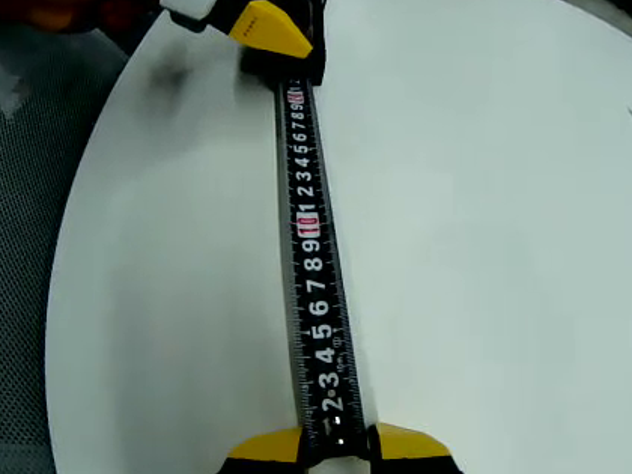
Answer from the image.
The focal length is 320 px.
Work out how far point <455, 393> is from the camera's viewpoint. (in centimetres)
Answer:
Its depth is about 12.1 centimetres.
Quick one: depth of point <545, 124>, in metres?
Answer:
About 0.198 metres from the camera.
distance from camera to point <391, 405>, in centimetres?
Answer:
Somewhere near 12.2 centimetres.
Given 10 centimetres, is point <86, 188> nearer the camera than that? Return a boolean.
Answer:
False
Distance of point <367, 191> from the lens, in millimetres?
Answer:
Roughly 171 millimetres.
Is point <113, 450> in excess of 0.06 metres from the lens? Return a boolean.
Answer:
True
